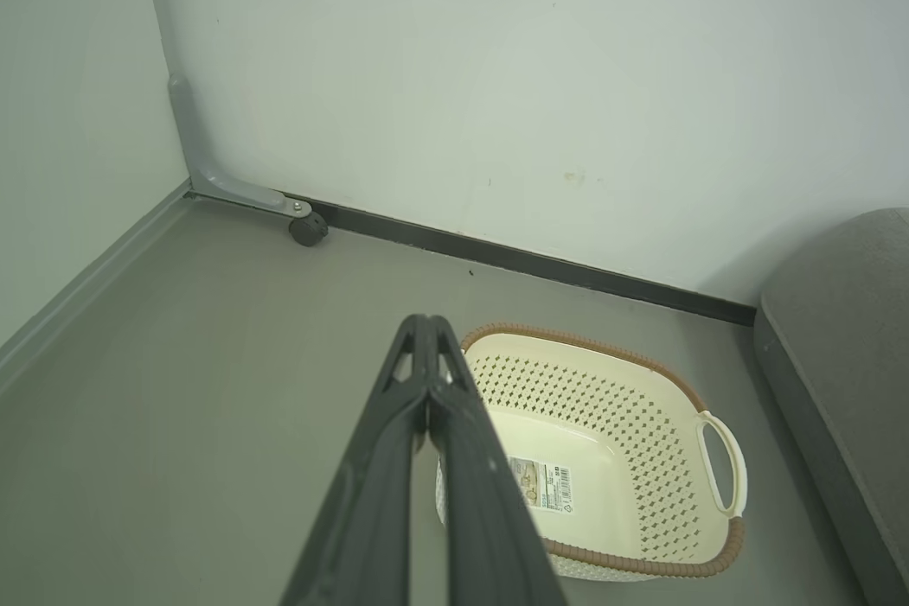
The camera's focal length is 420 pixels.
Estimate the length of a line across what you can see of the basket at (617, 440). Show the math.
Real size ≈ 25.2 cm
Edges: (573, 336), (674, 575)
Size in the image = sqrt((674 - 573)^2 + (575 - 336)^2) = 259 px
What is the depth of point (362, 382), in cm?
58.4
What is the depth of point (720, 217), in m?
0.658
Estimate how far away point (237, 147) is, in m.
0.728
